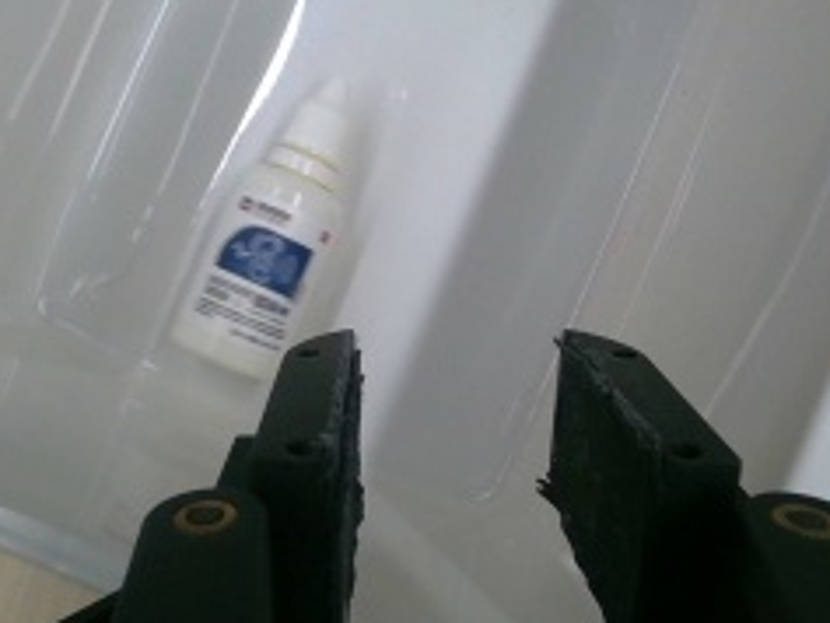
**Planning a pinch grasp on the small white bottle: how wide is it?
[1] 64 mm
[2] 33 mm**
[2]

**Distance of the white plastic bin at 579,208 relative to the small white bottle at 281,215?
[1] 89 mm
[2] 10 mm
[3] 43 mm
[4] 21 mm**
[1]

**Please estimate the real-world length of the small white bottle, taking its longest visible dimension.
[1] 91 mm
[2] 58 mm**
[1]

